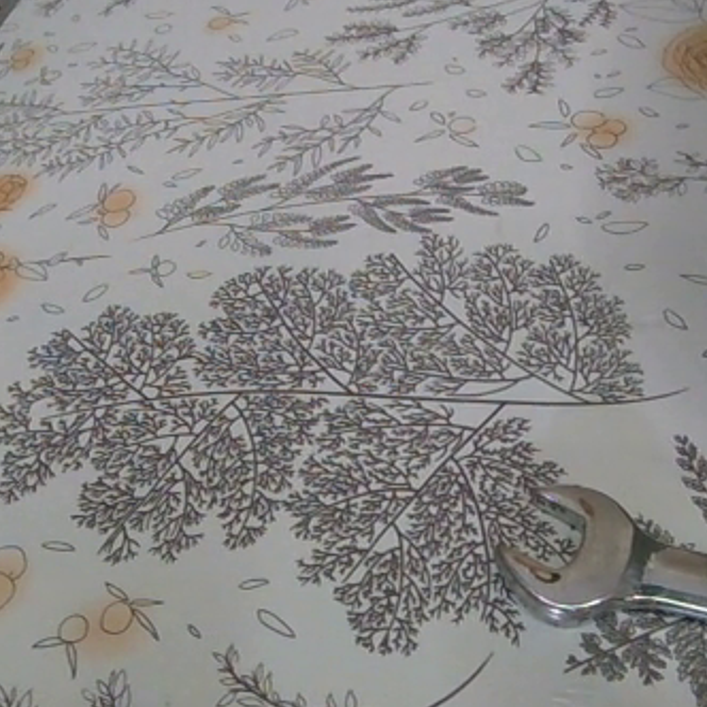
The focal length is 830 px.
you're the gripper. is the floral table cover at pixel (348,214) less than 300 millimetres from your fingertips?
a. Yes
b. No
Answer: a.
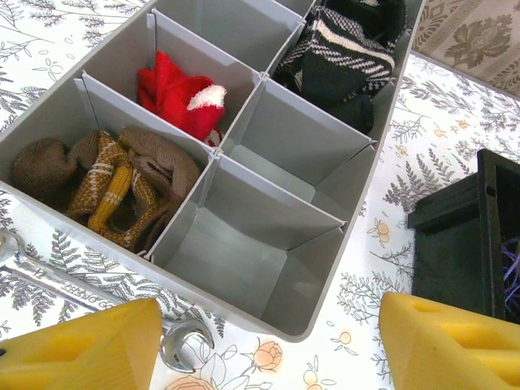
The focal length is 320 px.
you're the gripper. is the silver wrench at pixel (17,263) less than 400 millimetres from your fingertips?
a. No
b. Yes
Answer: b.
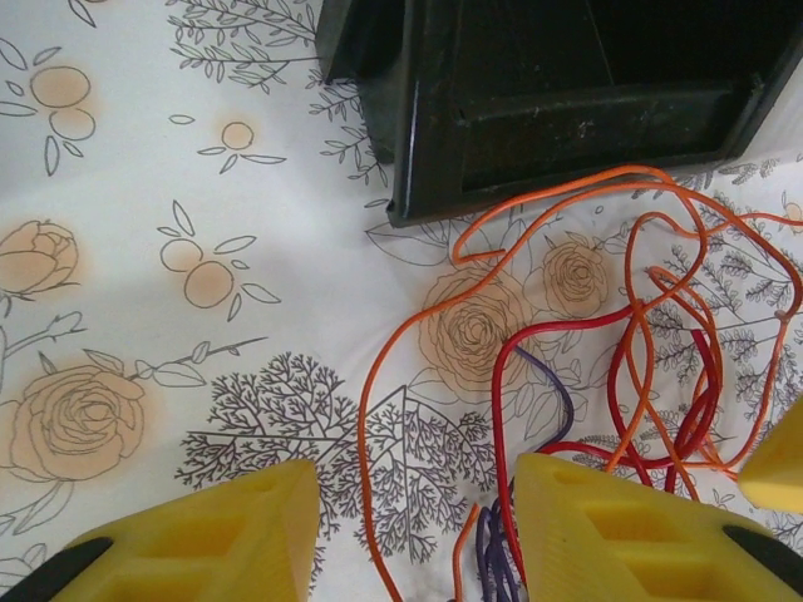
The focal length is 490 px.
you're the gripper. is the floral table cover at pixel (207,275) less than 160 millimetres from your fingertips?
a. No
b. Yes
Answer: b.
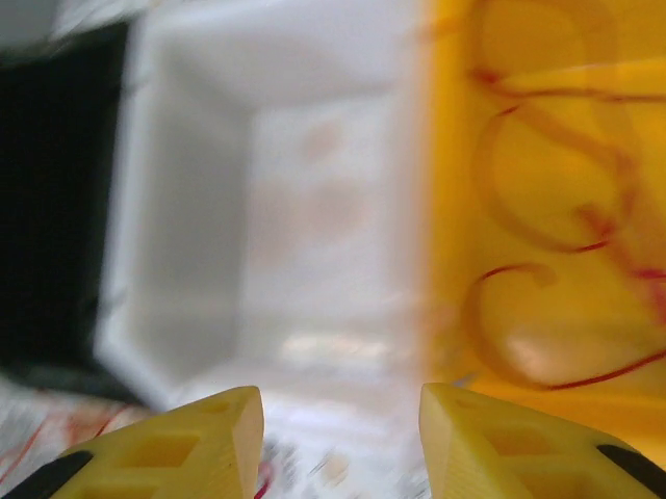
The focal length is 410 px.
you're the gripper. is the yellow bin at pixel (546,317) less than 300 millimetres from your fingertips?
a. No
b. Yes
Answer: b.
